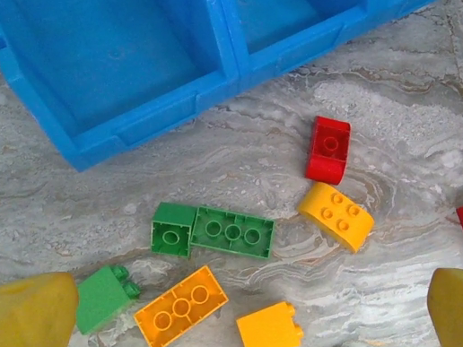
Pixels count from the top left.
In 'from the camera, the orange block at (268,333) is on the ___ of the upside-down orange brick at (180,307)', which option is incorrect, left or right?
A. left
B. right
-> A.
Scanning the photo from left to right, which object comes up first: the orange block at (268,333) or the upside-down orange brick at (180,307)?
A. the orange block
B. the upside-down orange brick
-> B.
